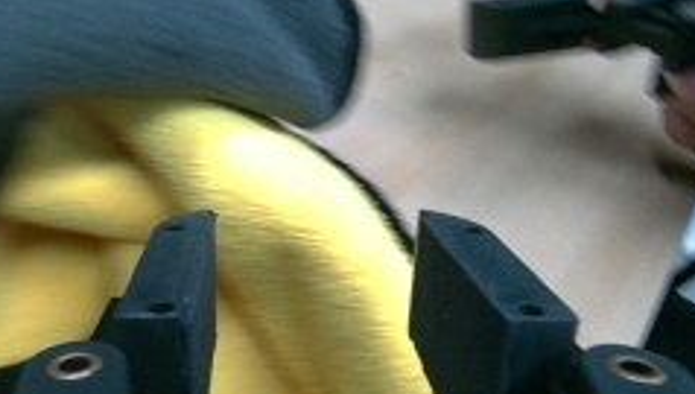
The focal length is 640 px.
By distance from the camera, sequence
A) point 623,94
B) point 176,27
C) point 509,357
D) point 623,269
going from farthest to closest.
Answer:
point 623,94 → point 623,269 → point 176,27 → point 509,357

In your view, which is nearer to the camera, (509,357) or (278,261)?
(509,357)

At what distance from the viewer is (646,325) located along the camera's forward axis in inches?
9.42

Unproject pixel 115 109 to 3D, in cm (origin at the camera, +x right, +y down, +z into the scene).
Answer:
(-5.6, -2.1, 14.7)

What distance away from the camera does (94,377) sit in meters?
0.060

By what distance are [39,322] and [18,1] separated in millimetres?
79

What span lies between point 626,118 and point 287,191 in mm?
251

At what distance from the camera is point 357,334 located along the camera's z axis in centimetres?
14.9

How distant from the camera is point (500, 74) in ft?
1.064

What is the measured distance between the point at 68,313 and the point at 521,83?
0.804 ft

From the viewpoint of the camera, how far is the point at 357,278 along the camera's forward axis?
150 mm

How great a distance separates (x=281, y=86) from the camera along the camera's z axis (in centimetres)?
16.2

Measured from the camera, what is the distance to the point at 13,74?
125mm

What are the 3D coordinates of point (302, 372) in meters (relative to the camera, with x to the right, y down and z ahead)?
(-0.012, 0.044, 0.157)

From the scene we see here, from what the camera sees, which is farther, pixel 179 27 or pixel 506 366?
pixel 179 27

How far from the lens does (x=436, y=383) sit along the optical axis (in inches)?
3.73

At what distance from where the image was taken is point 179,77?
0.476 ft

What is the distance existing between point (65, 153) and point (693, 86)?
21.2 cm

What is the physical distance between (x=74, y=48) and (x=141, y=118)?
0.95 inches

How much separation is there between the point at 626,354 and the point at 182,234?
5.9 centimetres

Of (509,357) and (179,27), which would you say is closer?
(509,357)

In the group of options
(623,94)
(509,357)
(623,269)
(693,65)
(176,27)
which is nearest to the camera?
(509,357)

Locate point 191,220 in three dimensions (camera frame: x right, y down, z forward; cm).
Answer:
(-2.5, 0.4, 9.7)
